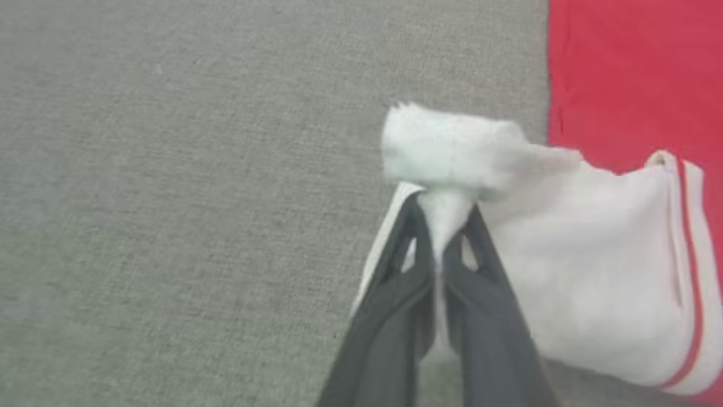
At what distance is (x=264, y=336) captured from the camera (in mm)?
173

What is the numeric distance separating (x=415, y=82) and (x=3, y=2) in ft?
0.768

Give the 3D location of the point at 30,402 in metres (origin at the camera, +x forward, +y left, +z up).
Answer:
(0.168, 0.096, -0.058)

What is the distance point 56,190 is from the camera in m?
0.209

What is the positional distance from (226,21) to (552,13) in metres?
0.182

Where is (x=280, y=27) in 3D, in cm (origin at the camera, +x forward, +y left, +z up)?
(26.8, 4.2, 9.2)

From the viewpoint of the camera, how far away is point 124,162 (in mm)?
216

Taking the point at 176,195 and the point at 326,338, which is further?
the point at 176,195

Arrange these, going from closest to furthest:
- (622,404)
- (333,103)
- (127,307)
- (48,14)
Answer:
1. (622,404)
2. (127,307)
3. (333,103)
4. (48,14)

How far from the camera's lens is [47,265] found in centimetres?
19.0

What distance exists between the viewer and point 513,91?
230 mm

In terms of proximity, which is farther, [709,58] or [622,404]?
[709,58]

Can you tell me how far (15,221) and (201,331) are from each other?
0.275ft

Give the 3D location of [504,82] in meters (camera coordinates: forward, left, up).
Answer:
(0.234, -0.070, 0.060)

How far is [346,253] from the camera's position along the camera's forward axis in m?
0.186

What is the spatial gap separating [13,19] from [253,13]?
12.2cm

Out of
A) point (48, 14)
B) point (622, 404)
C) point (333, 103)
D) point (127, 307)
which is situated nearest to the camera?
point (622, 404)

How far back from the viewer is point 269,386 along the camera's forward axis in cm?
16.5

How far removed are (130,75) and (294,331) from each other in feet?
0.497

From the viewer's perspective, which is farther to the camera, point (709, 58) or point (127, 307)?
point (709, 58)

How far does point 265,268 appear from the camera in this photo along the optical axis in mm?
185

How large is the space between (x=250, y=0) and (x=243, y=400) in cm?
21.5

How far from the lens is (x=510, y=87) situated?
0.232 meters
